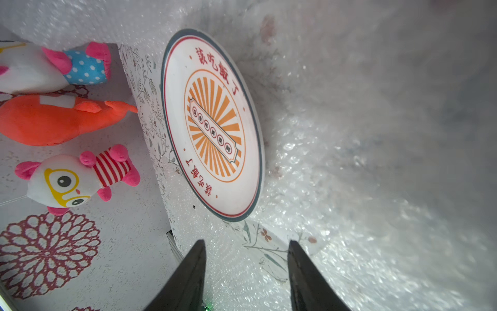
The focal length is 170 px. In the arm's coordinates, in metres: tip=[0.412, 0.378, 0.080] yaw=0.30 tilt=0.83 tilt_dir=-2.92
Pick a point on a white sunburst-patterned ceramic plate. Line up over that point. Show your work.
White sunburst-patterned ceramic plate: pixel (209, 110)
Where the gripper would land: (304, 202)
Offset right in the picture ~ -0.112 m
Offset up in the picture ~ 0.049 m
Picture right, in the arm's axes = (cos(yaw), sin(yaw)) = (cos(0.30), sin(0.30)) = (0.955, 0.296)
Picture up, in the arm's axes = (-sin(yaw), cos(yaw)) = (-0.296, 0.955)
Move = offset right * picture right + offset up * picture up = -0.112 * (0.955, 0.296) + 0.049 * (-0.296, 0.955) = (-0.121, 0.014) m
Goal = tip + move = (0.412, 0.378) + (-0.121, 0.014) = (0.291, 0.392) m
Distance to move = sqrt((-0.121)**2 + 0.014**2) = 0.122 m
Lined up before the move (within 0.02 m)? 0.122 >= 0.02, so no
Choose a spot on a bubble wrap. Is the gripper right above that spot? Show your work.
Bubble wrap: pixel (371, 78)
Where the gripper would land: (304, 202)
Offset right in the picture ~ 0.023 m
Offset up in the picture ~ 0.082 m
Picture right, in the arm's axes = (cos(yaw), sin(yaw)) = (cos(0.30), sin(0.30)) = (0.955, 0.296)
Picture up, in the arm's axes = (-sin(yaw), cos(yaw)) = (-0.296, 0.955)
Move = offset right * picture right + offset up * picture up = 0.023 * (0.955, 0.296) + 0.082 * (-0.296, 0.955) = (-0.002, 0.085) m
Goal = tip + move = (0.412, 0.378) + (-0.002, 0.085) = (0.410, 0.463) m
Distance to move = sqrt((-0.002)**2 + 0.085**2) = 0.085 m
Lined up (within 0.02 m)? 0.085 >= 0.02, so no
